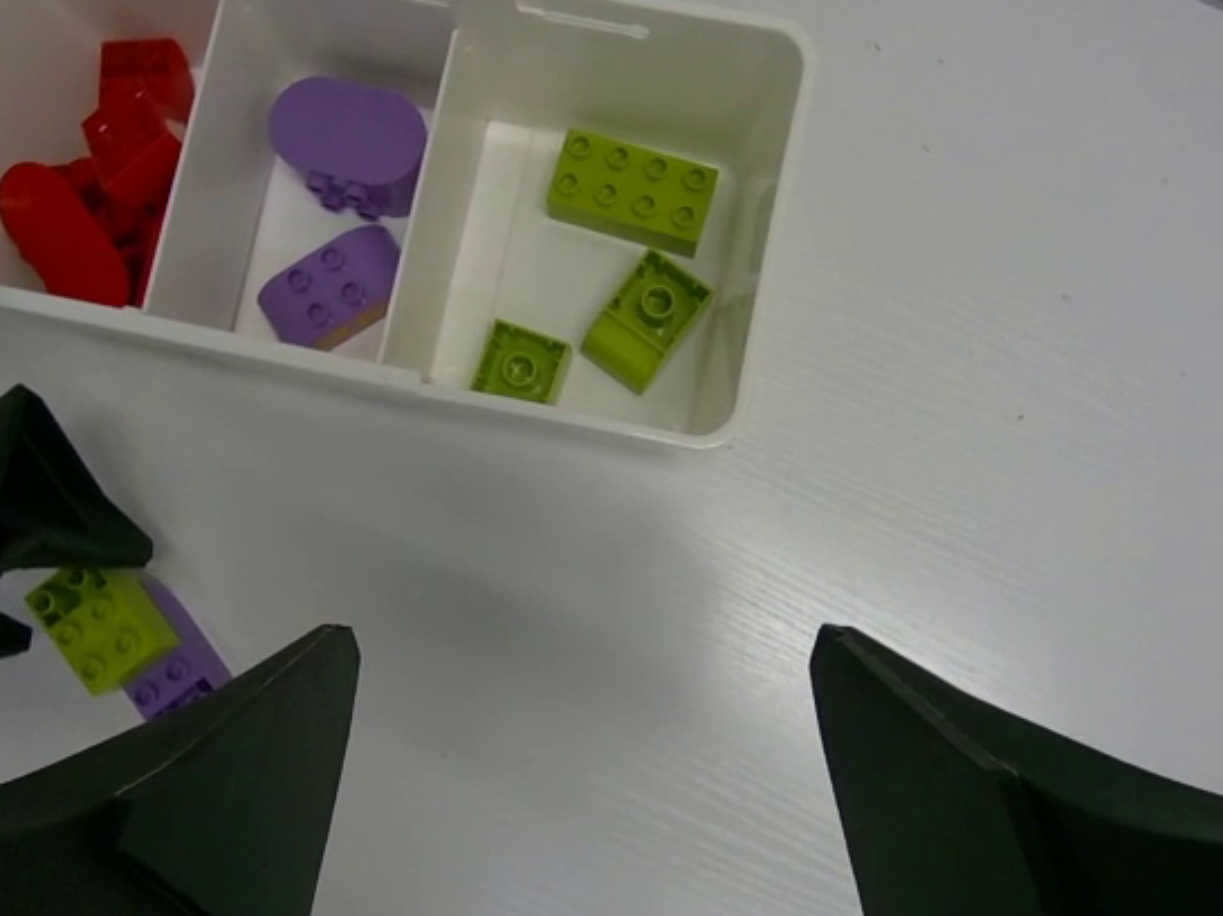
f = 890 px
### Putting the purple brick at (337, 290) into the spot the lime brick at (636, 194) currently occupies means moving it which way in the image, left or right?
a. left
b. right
b

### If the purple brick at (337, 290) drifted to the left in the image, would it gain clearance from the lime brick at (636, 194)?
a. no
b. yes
b

